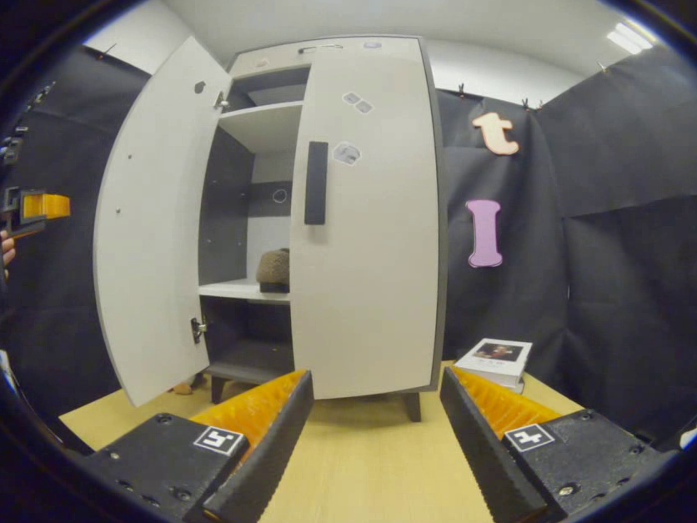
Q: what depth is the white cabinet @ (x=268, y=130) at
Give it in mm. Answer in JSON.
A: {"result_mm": 599}
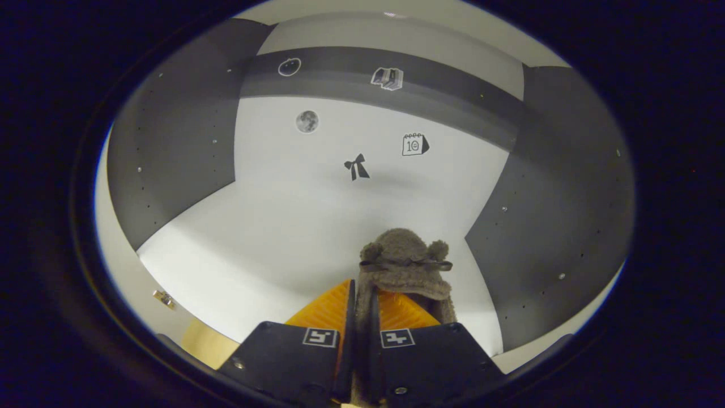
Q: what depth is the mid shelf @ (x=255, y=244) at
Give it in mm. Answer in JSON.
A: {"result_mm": 200}
